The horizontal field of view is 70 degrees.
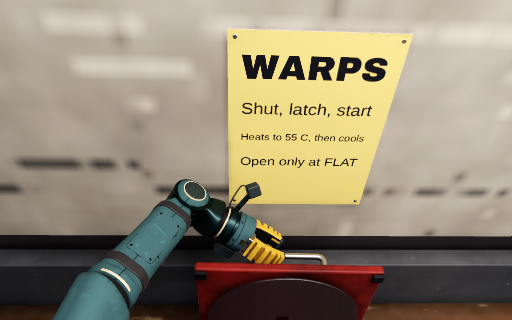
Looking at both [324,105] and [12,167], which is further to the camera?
[12,167]

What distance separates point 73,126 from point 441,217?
0.846m

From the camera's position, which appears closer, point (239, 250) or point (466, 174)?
point (239, 250)

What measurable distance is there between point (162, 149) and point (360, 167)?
1.351 ft

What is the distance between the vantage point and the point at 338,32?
1.933 ft

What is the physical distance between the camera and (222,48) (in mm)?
604

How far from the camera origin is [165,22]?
0.575m

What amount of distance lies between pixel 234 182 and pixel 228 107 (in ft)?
0.621

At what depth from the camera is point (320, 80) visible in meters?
0.643

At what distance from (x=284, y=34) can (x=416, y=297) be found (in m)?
0.840

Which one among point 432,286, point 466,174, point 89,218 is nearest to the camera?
point 466,174

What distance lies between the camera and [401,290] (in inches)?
39.63

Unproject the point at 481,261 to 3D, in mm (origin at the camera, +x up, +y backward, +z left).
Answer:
(-262, -948, -581)

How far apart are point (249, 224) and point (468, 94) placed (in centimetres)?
46.7

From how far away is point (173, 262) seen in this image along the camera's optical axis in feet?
2.983

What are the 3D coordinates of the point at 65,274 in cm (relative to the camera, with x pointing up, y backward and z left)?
(-28.4, -91.3, 47.3)

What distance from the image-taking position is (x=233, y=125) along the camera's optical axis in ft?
2.295

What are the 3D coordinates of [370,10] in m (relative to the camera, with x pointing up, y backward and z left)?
(0.232, -0.572, -0.178)

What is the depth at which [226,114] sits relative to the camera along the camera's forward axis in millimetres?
687

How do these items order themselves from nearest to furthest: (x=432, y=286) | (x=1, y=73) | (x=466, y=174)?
(x=1, y=73) → (x=466, y=174) → (x=432, y=286)

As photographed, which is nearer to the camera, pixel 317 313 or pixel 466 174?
pixel 317 313

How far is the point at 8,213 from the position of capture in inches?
33.19

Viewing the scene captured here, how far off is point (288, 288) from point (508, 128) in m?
0.533
